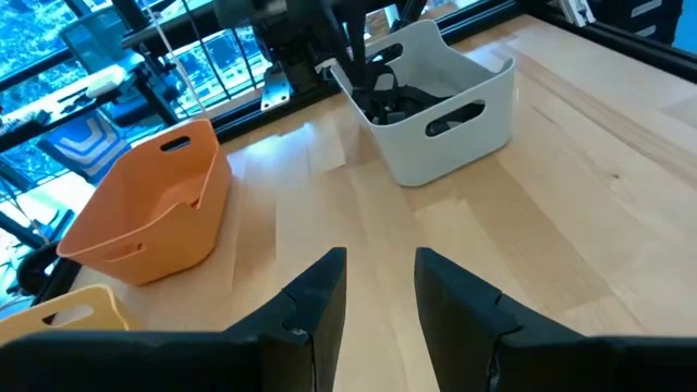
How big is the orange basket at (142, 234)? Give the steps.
Physical span ≈ 20.7 cm
Opposite edges: (115, 277), (214, 132)
Span in the image = √((214 − 115)² + (277 − 132)²) = 176 px
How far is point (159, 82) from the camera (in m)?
2.162
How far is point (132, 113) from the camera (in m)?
2.548
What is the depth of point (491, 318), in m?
0.062
